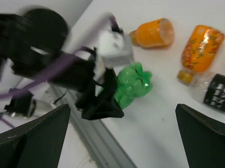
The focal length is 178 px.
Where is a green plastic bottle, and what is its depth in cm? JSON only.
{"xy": [133, 84], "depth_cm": 30.2}
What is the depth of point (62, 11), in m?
0.808
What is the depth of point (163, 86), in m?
0.422
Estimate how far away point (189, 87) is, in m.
0.384
